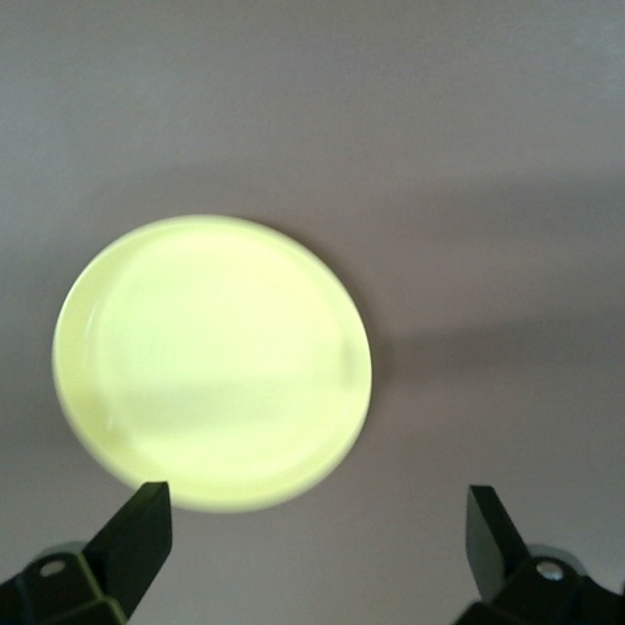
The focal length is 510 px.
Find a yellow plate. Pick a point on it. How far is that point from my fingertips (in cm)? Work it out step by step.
Where the fingertips would meet: pixel (324, 497), depth ≈ 16.4 cm
Yellow plate: pixel (214, 363), depth ≈ 30.5 cm
Ahead = object depth − fingertip depth = 30.5 − 16.4 = 14.1 cm
Right of the fingertips ≈ -7.6 cm
Down from the fingertips ≈ -3.0 cm
Distance = √(ahead² + right² + down²) = √(14.1² + (-7.6)² + (-3.0)²) = 16.3 cm
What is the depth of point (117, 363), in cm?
30.2
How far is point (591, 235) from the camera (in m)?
0.295
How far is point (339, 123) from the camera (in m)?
0.274
